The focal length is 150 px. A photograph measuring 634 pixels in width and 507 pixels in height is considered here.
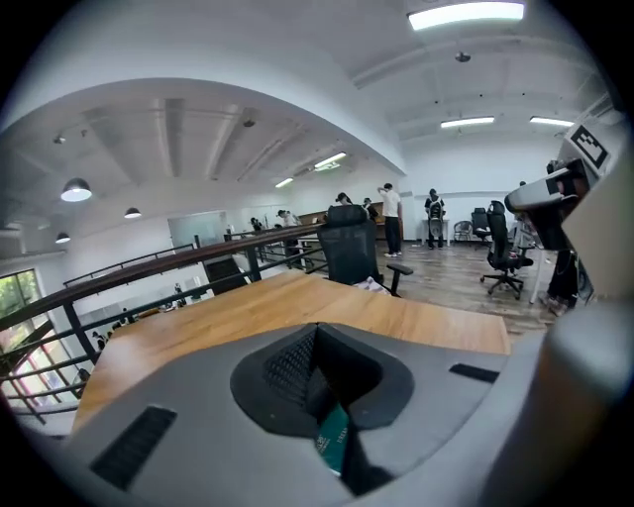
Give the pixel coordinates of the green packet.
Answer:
[332, 438]

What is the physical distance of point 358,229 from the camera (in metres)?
1.217

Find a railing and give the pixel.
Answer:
[149, 273]

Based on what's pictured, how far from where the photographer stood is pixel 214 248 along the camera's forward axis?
0.818 m

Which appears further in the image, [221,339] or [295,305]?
[295,305]

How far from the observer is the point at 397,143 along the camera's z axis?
3289 mm

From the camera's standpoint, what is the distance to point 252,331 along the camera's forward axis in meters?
0.398

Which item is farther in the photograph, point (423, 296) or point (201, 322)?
point (423, 296)

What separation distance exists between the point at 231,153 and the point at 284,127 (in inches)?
76.54

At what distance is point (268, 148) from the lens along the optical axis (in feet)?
12.465

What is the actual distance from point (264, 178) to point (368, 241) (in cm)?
643.9

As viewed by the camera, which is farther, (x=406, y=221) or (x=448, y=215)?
(x=406, y=221)

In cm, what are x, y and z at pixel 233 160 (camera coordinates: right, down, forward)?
(-273.4, -303.1, 417.8)

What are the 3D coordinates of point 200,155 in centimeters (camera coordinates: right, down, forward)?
(-349.4, -292.2, 342.9)

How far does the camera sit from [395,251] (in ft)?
11.140

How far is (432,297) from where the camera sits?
159.5cm

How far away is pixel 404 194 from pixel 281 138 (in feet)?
13.034

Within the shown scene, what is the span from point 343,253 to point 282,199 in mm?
6134

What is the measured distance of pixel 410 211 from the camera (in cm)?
421.1
